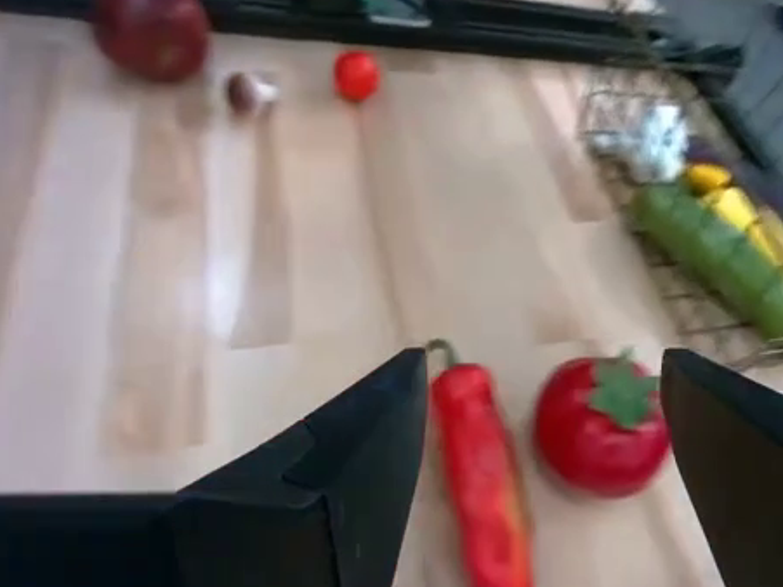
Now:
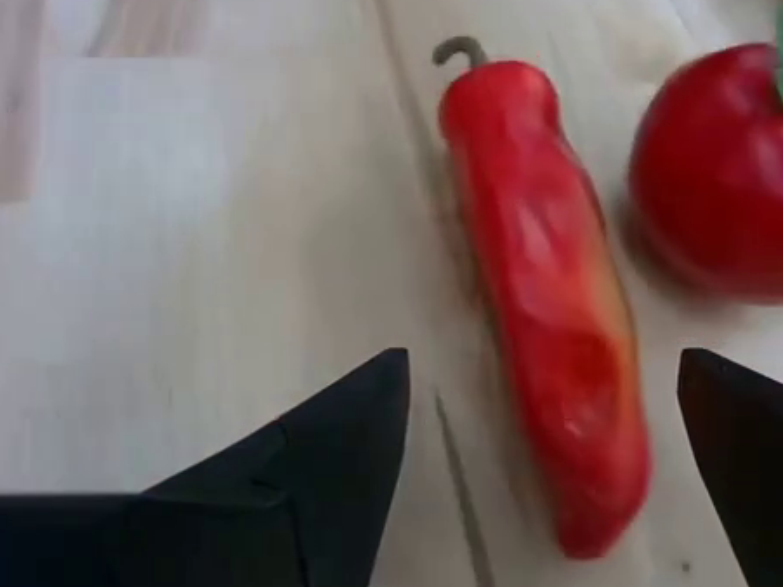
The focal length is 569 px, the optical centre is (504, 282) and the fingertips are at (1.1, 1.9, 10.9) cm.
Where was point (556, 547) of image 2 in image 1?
out of view
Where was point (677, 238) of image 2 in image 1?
[553, 467]
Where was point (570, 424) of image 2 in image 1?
[491, 579]
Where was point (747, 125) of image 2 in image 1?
[581, 416]
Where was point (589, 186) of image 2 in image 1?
[507, 439]
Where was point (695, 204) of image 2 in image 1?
[560, 451]
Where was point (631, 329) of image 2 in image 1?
[526, 522]
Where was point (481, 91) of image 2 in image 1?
[452, 385]
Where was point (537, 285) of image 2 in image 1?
[475, 500]
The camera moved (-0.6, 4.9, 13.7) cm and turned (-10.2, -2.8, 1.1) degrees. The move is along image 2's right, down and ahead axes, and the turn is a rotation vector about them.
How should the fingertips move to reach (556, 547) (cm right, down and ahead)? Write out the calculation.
In image 1: out of view, so can't triangulate
Depth by eye ≈ 13.0 cm
Right of the camera = (x - centre x) * depth / focal length = (556 - 504) * 13.0 / 569 = 1.2 cm
Down from the camera = (y - centre y) * depth / focal length = (547 - 282) * 13.0 / 569 = 6.1 cm
Offset = (right, down, depth) - fingertips = (1.2, 6.1, 13.0) - (1.1, 1.9, 10.9) = (0.1, 4.2, 2.1) cm
Between the fingers? no
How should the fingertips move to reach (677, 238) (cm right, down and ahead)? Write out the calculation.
In image 1: (553, 467)
Lens distortion: small
Corrected for the turn = (553, 467) rotated by (10.2, 2.8, -1.1) degrees = (581, 360)
Parallax in y = 360 - 238 = 122 px
Pixels from centre = 360 - 282 = 78 px
Depth = (focal length * move down - pixels from centre * move ahead) / parallax = (569 * 4.9 - 78 * 13.7) / 122 = (2788.1 - 1068.6) / 122 = 1719.5 / 122 = 14.1 cm
Right of the camera = (x - centre x) * depth / focal length = (677 - 504) * 14.1 / 569 = 4.3 cm
Down from the camera = (y - centre y) * depth / focal length = (238 - 282) * 14.1 / 569 = -1.1 cm
Offset = (right, down, depth) - fingertips = (4.3, -1.1, 14.1) - (1.1, 1.9, 10.9) = (3.2, -3.0, 3.2) cm
Between the fingers? no
